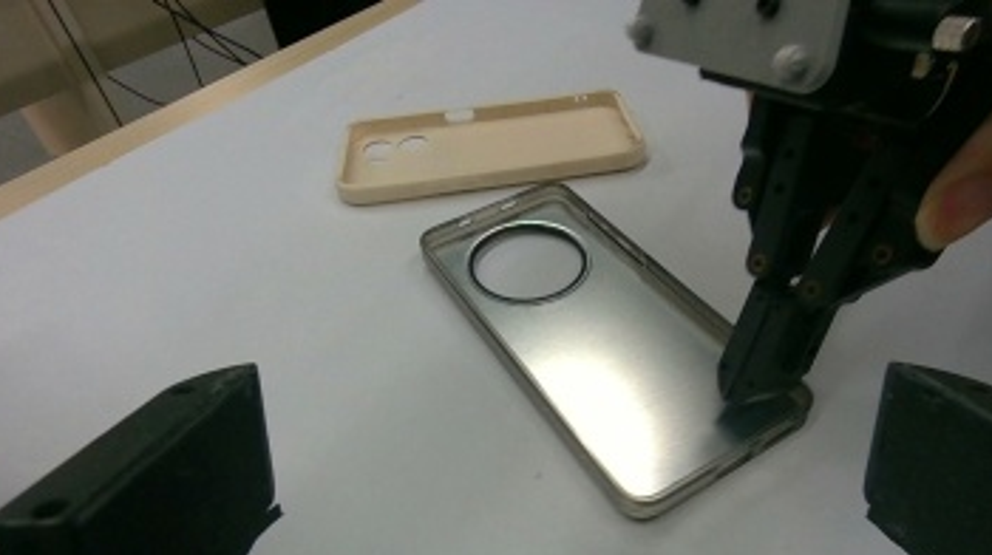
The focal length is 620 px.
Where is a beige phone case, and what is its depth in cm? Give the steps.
Position in the image: (440, 151)
Opposite edges: (341, 165), (636, 129)
Apparent size = √((636 - 341)² + (165 - 129)²) = 297 px
True size ≈ 17.1 cm
Distance = focal length × true size / apparent size = 620 × 17.1 / 297 = 35.7 cm
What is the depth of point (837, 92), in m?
0.131
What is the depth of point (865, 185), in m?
0.163
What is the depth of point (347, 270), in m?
0.294
